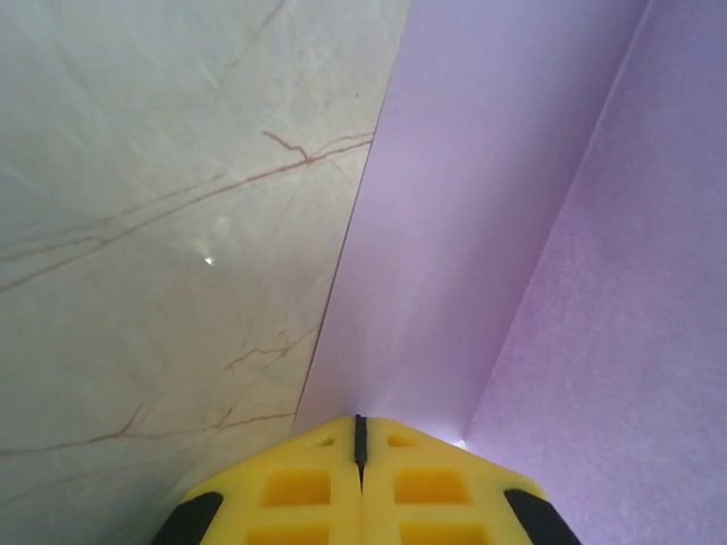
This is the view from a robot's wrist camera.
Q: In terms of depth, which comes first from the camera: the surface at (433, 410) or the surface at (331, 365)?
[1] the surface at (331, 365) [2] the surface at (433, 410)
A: 1
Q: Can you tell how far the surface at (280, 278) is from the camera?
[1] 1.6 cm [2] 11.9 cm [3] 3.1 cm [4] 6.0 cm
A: 4
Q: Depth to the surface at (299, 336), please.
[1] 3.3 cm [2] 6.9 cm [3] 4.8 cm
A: 2
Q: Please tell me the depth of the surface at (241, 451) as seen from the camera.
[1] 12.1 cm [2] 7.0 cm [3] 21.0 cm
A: 2
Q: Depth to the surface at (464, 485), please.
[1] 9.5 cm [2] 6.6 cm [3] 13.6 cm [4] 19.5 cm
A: 2
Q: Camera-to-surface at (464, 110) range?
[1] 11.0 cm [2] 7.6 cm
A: 2
